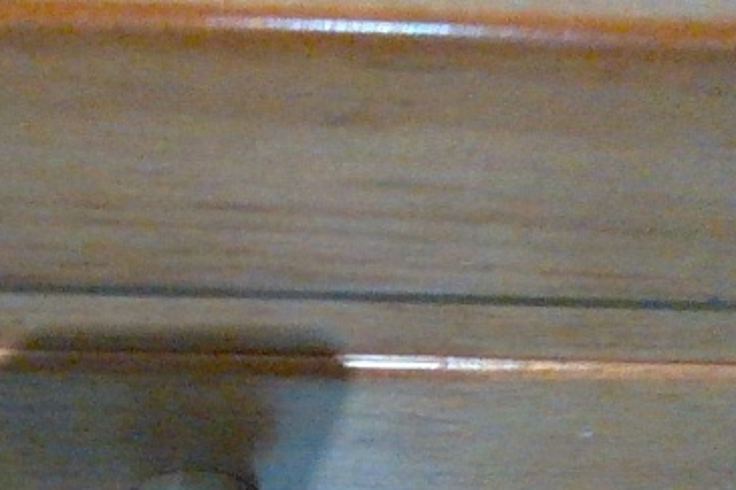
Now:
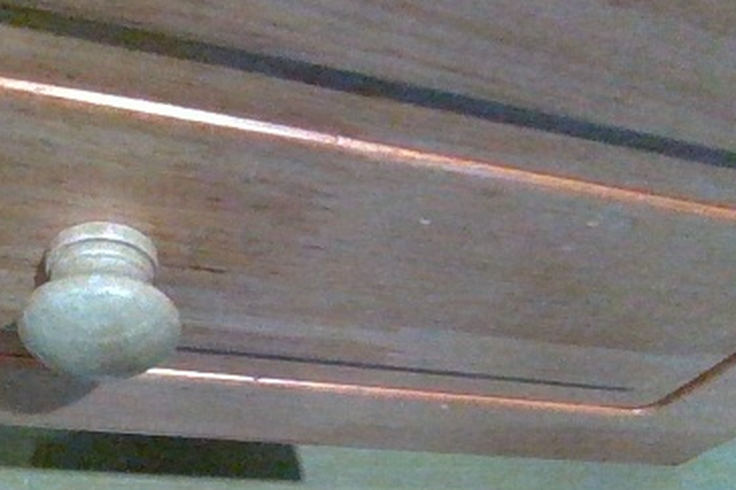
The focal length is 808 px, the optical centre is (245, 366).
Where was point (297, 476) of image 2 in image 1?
out of view
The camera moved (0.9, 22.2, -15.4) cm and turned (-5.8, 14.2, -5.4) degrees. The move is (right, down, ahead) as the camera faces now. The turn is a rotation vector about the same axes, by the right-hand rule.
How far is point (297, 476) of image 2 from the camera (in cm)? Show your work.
Same point in image 1: out of view, so can't triangulate
Depth by eye ≈ 49.2 cm
